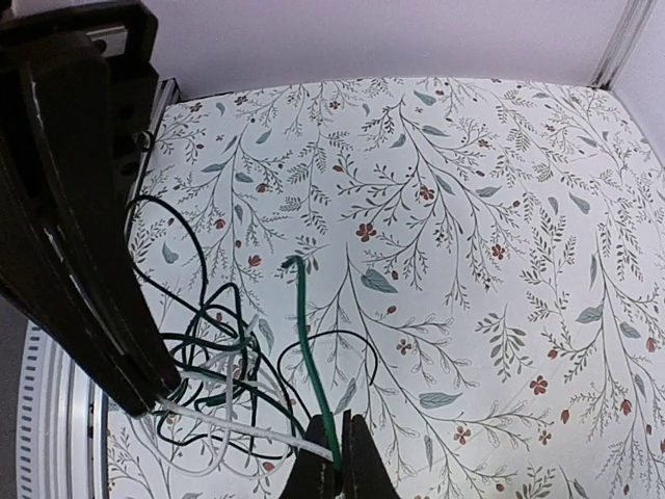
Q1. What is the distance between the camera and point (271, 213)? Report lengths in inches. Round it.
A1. Approximately 13 in.

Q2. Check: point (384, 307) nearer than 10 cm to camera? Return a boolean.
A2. False

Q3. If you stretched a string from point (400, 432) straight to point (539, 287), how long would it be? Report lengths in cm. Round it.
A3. It's about 18 cm.

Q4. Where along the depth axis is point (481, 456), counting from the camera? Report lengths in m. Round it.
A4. Roughly 0.23 m.

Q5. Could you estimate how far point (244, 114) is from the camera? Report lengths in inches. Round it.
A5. 16 in from the camera.

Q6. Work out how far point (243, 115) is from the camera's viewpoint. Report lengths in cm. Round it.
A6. Roughly 41 cm.

